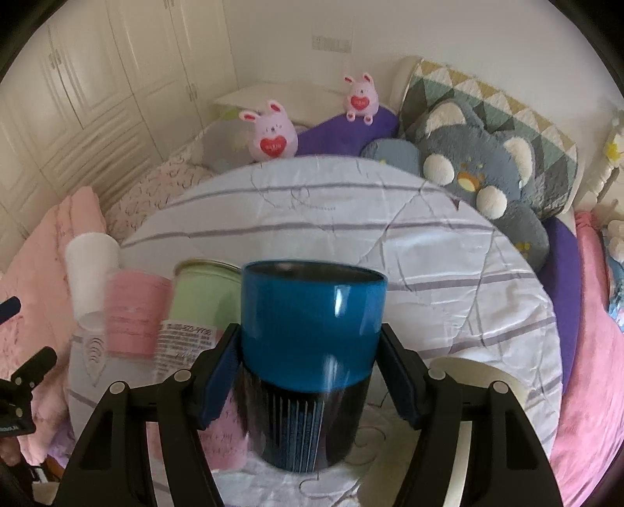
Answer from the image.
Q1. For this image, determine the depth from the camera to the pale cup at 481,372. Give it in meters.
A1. Approx. 0.110 m

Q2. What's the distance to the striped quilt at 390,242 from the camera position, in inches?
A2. Approx. 8.6 in

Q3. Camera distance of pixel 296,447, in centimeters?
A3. Approx. 8.5 cm

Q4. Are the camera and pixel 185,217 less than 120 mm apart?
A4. No

